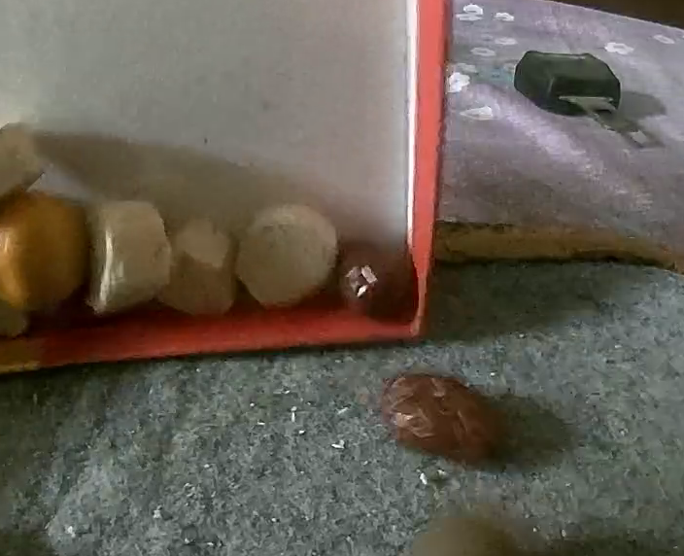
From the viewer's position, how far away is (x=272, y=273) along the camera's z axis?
6.30 inches

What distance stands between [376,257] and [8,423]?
0.116 metres

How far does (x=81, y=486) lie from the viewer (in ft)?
0.441

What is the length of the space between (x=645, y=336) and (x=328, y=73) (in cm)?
11.4

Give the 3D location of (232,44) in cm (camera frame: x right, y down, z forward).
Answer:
(-2.5, -5.6, 13.3)

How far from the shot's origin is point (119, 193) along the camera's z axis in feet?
0.509

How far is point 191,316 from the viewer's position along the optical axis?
166 mm

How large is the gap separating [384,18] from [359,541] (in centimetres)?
11.7

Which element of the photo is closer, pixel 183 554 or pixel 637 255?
pixel 183 554

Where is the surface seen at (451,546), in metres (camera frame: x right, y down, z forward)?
(0.022, 0.053, 0.109)

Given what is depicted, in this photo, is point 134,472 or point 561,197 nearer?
point 134,472

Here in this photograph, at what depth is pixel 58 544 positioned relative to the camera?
12.2cm

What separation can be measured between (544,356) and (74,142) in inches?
5.45

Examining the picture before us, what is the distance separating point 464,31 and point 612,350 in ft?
1.215

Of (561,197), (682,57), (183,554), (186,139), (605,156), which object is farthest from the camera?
(682,57)

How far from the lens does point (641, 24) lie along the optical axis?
1.602 ft

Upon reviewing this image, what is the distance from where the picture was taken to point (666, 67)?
39.3cm

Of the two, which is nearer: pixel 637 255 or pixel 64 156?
pixel 64 156

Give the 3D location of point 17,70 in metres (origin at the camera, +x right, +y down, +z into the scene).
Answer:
(-0.082, -0.058, 0.132)

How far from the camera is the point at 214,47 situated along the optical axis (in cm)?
13.3

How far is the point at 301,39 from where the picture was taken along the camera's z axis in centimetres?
13.3

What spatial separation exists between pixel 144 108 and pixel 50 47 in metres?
0.031

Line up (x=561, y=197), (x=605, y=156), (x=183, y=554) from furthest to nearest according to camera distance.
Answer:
(x=605, y=156) > (x=561, y=197) > (x=183, y=554)
